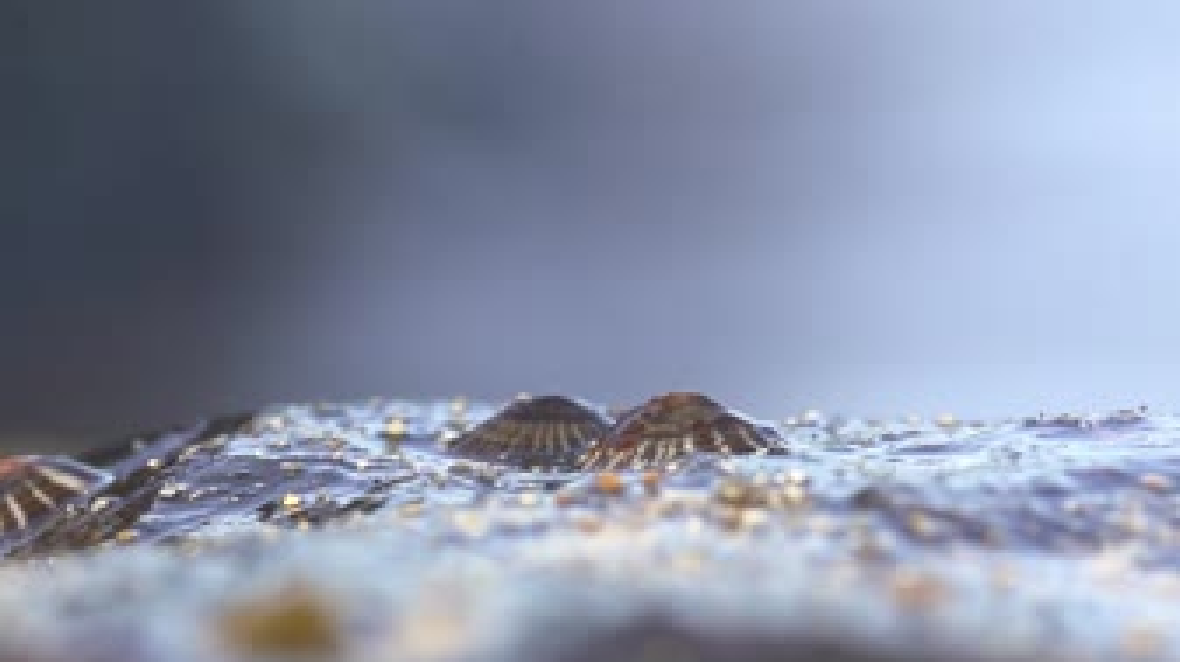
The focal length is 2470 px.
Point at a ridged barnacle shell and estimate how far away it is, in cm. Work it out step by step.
Position in the image: (677, 436)
Edge pixels: (582, 457), (779, 436)
Size in the image = √((779 - 582)² + (457 - 436)²) = 198 px
True size ≈ 2.8 cm
Depth = focal length · true size / size in the image = 2470 · 2.8 / 198 = 34.9 cm
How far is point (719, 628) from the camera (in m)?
0.22
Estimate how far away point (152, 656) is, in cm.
21.6
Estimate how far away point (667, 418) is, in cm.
35.4
